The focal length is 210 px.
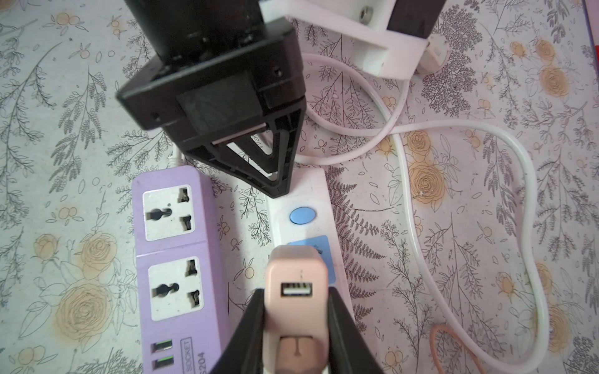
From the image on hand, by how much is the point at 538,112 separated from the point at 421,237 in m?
0.211

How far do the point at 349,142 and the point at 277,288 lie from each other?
0.163 m

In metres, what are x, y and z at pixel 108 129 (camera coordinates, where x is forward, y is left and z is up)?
(0.189, 0.169, 0.045)

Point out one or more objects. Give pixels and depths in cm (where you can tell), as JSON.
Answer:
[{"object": "blue socket", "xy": [316, 242]}, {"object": "pink plug", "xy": [296, 269], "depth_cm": 8.4}]

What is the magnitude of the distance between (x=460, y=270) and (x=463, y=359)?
0.071m

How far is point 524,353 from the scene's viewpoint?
0.635 feet

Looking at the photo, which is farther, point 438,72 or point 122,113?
point 438,72

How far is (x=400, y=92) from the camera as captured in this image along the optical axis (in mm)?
212

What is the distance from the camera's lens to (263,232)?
18.8cm

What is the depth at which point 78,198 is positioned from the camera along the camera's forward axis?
17.7 cm

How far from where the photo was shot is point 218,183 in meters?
0.191

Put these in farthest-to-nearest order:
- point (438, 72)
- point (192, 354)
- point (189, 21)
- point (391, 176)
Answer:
point (438, 72) → point (391, 176) → point (192, 354) → point (189, 21)

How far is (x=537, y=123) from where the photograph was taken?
24.3 centimetres

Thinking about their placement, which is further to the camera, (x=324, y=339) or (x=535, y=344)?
(x=535, y=344)

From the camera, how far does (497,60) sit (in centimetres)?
25.3

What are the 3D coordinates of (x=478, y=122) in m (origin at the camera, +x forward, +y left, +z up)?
(0.190, -0.166, 0.050)

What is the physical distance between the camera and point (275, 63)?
0.072 metres

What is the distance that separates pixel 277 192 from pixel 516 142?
8.13 inches
